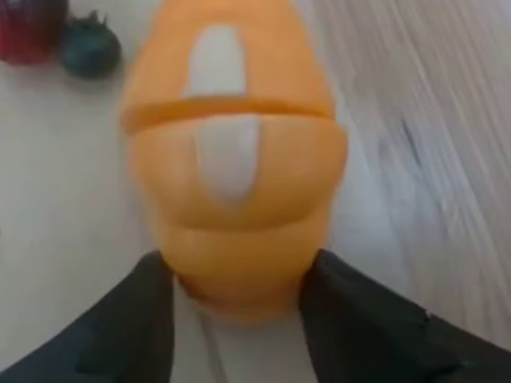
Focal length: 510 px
Gripper needs to line up with the dark berry. Right or left?
Left
left or right: which way does the small segmented toy fruit at (233, 150) go to reach the dark berry?
Left
Which direction on screen, down or up, brings the dark berry to the small segmented toy fruit at (233, 150)?
Down
